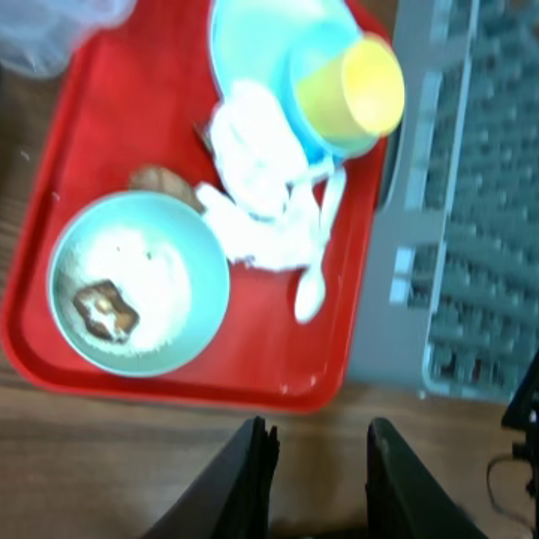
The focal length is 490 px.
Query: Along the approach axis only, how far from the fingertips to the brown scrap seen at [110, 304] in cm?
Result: 21 centimeters
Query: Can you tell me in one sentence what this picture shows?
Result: A robot gripper hovers over a wooden table holding a red tray of used dishes, crumpled white tissue and food scraps, with a laptop beside it.
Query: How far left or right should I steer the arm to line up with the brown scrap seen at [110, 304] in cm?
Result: Left: 14 centimeters
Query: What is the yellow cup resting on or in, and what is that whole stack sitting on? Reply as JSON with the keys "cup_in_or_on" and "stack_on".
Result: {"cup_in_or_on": "light blue dishes", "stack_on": "red tray"}
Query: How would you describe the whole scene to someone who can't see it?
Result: It looks like the end of a meal on a wooden surface, seen from above and slightly blurred. A red tray carries a pale blue bowl with a brown scrap in it, some crumpled white material, a white plastic utensil, and a yellow cup with light blue dishes. A grey keyboard device sits to the right, and two black gripper fingers reach in from the bottom.
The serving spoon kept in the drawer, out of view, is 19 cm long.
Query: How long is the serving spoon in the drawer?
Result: The serving spoon in the drawer is 19 cm long.
